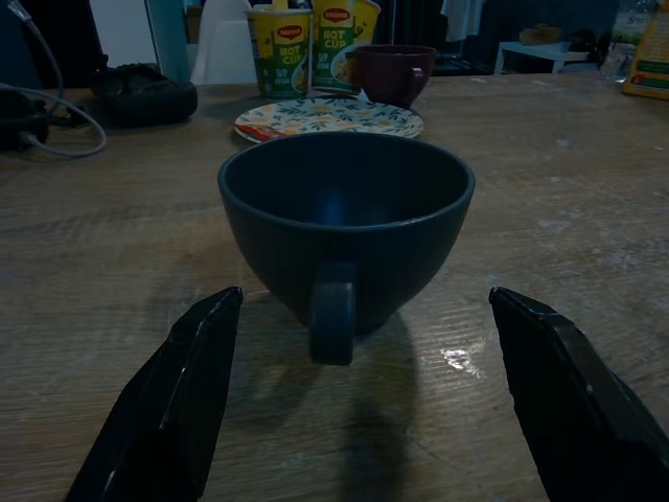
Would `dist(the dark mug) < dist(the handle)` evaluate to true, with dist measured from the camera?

No

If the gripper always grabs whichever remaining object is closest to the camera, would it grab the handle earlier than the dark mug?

Yes

